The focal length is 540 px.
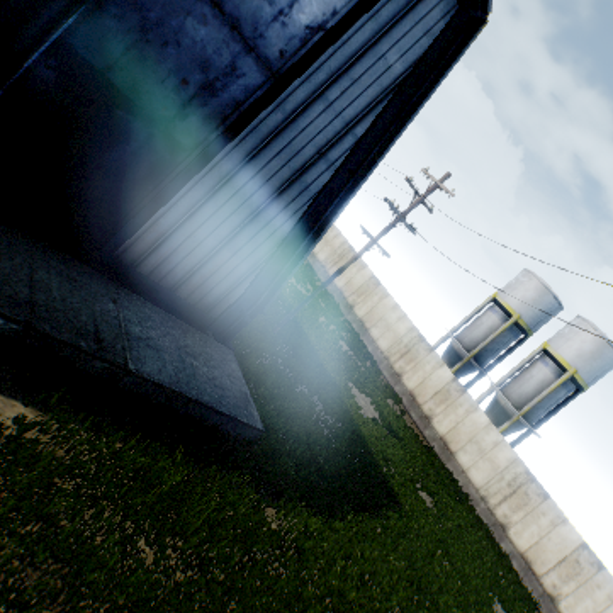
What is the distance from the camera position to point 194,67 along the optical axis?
1124cm

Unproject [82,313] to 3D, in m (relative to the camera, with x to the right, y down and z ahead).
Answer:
(-4.47, 0.10, 11.31)

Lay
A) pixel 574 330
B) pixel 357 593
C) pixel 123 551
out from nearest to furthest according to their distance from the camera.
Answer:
pixel 123 551, pixel 357 593, pixel 574 330

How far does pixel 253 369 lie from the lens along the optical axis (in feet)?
58.8

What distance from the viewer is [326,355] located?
2629 cm

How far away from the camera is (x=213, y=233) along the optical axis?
1397 cm

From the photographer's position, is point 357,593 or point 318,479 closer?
point 357,593

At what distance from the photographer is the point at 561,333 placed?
36.4m

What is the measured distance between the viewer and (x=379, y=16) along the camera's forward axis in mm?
11912

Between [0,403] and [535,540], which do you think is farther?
[535,540]

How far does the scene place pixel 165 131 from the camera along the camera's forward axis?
39.0 ft

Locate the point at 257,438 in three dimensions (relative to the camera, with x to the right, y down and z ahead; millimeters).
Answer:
(-1191, 3281, 13965)

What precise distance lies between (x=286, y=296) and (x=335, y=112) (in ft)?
56.7

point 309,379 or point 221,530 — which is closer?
point 221,530

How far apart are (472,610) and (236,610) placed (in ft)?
37.9

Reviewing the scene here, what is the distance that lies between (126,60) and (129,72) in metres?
0.23

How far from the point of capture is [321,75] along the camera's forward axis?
12.3 meters

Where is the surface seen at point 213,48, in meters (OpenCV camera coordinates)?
(-1.91, -5.37, 11.13)

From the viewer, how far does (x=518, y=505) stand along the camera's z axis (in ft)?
91.2

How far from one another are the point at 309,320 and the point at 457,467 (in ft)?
38.6

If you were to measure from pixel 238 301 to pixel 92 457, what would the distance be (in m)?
6.76

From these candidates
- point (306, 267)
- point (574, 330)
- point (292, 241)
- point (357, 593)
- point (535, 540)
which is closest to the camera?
point (357, 593)

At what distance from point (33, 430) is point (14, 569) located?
8.53 feet
